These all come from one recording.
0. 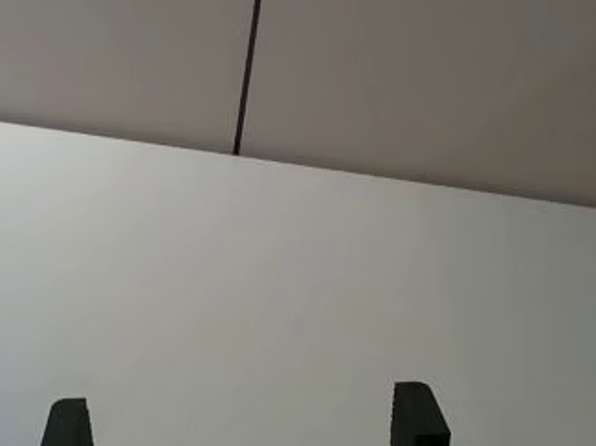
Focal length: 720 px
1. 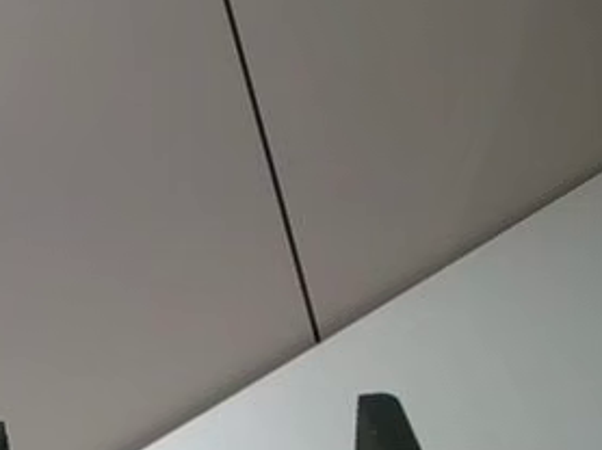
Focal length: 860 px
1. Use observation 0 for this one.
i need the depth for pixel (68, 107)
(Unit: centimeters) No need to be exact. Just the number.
52
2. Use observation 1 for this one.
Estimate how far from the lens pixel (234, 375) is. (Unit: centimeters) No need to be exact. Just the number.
60
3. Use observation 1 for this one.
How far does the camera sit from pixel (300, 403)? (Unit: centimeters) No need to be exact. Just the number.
57
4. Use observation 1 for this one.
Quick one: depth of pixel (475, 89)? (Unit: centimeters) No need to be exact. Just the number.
68
